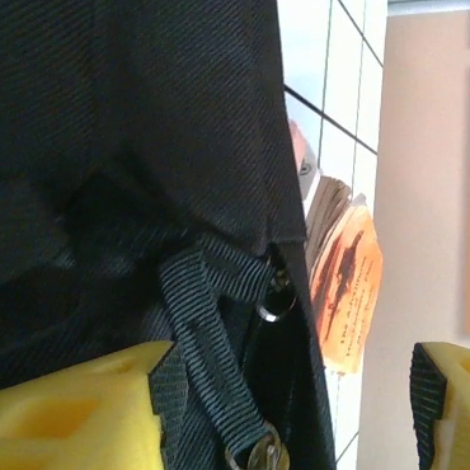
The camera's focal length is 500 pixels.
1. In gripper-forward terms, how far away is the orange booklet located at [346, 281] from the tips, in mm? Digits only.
238
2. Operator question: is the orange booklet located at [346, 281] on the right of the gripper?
Yes
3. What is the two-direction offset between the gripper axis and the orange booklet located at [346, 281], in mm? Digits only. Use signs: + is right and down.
[40, 163]
